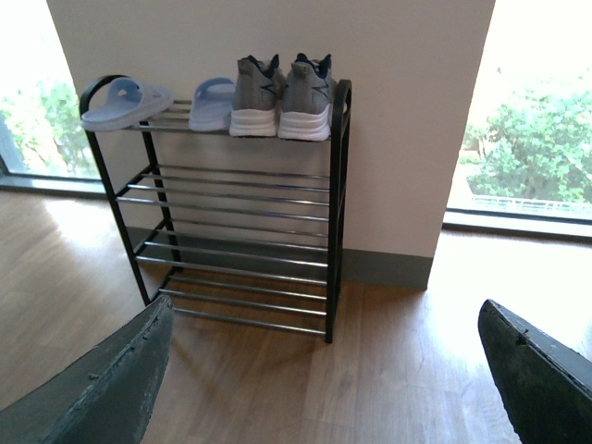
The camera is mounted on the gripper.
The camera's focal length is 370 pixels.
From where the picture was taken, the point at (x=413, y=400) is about 77.7 cm away.
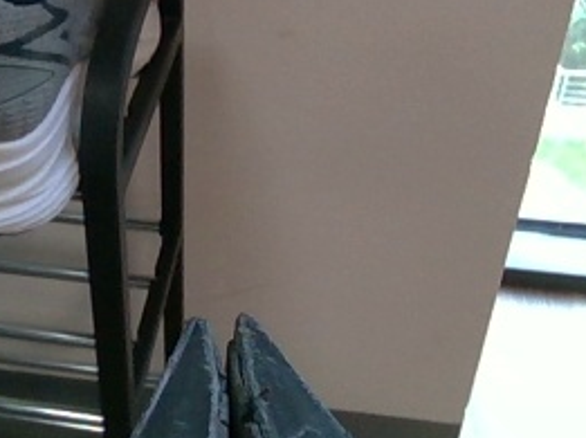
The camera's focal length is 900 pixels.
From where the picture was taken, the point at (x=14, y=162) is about 33.9 cm away.
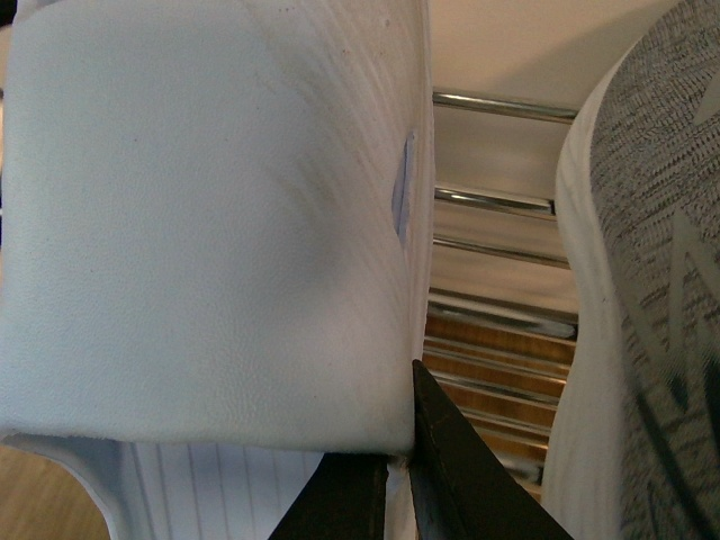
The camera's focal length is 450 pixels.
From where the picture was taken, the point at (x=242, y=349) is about 6.5 cm away.
